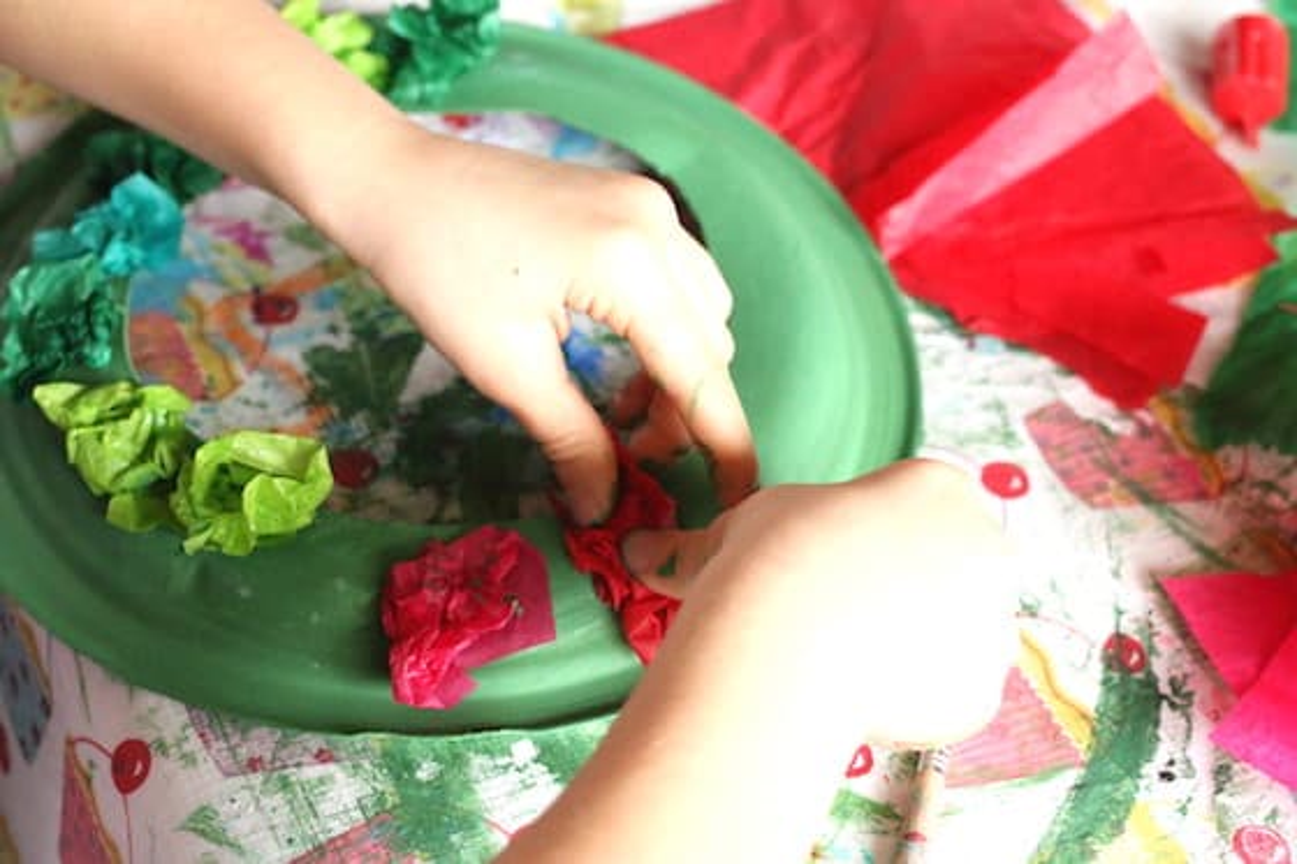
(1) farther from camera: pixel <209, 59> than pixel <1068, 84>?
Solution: no
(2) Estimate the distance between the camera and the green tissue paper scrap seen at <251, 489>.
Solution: about 46.3cm
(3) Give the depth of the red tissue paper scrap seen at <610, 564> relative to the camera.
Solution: about 47.5cm
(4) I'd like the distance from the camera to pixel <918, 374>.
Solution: about 54.6cm
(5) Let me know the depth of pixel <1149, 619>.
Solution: about 50.6cm
